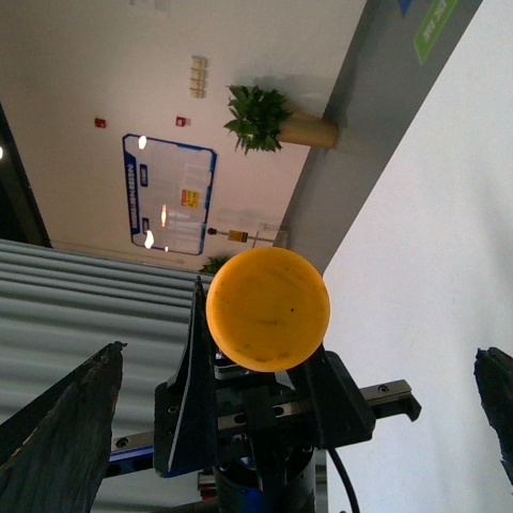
**Question:** What's the minimum gripper opening that fits around the yellow button? No need to be exact.
**Answer:** 4 cm

**Question:** What depth does the camera see the yellow button at? No need to be exact.
**Answer:** 13 cm

